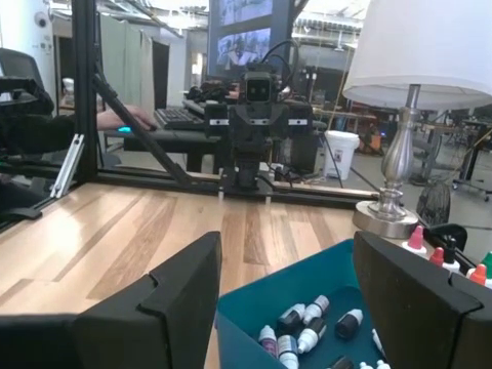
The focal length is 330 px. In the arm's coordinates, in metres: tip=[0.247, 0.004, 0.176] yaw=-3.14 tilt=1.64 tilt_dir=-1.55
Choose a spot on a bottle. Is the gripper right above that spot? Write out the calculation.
Bottle: at (347, 326)
Going straight down, the gripper lands: below the picture
Gap right in the picture ≈ 0.119 m
Gap up in the picture ≈ 0.199 m
Picture right, in the arm's axes = (cos(yaw), sin(yaw)) = (cos(-3.14), sin(-3.14)) = (-1.000, -0.002)
Picture up, in the arm's axes = (-sin(yaw), cos(yaw)) = (0.002, -1.000)
Move = gap right × picture right + gap up × picture up = 0.119 × (-1.000, -0.002) + 0.199 × (0.002, -1.000) = (-0.119, -0.199) m
Target = tip + move = (0.247, 0.004) + (-0.119, -0.199) = (0.128, -0.195) m
Distance to move = √((-0.119)² + (-0.199)²) = 0.232 m
Lined up (within 0.02 m)? 0.232 ≥ 0.02, so no
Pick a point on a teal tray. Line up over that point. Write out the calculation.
Teal tray: at (251, 306)
Going straight down, the gripper lands: below the picture
Gap right in the picture ≈ 0.012 m
Gap up in the picture ≈ 0.182 m
Picture right, in the arm's axes = (cos(yaw), sin(yaw)) = (cos(-3.14), sin(-3.14)) = (-1.000, -0.002)
Picture up, in the arm's axes = (-sin(yaw), cos(yaw)) = (0.002, -1.000)
Move = gap right × picture right + gap up × picture up = 0.012 × (-1.000, -0.002) + 0.182 × (0.002, -1.000) = (-0.012, -0.182) m
Target = tip + move = (0.247, 0.004) + (-0.012, -0.182) = (0.235, -0.178) m
Distance to move = √((-0.012)² + (-0.182)²) = 0.182 m
Lined up to begin with (within 0.02 m)? 0.182 ≥ 0.02, so no
